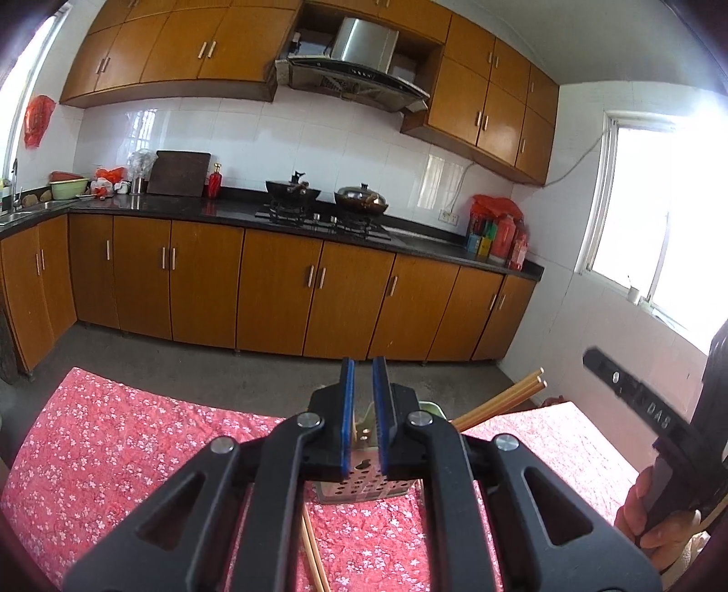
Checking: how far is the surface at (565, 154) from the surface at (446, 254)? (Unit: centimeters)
around 133.6 cm
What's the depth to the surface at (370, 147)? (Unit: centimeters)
around 168.7 cm
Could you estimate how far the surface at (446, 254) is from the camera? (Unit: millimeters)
around 1562 mm
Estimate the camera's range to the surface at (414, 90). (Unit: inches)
around 46.7 in
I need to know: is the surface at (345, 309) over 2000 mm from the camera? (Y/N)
N
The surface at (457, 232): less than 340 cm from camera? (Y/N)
Y
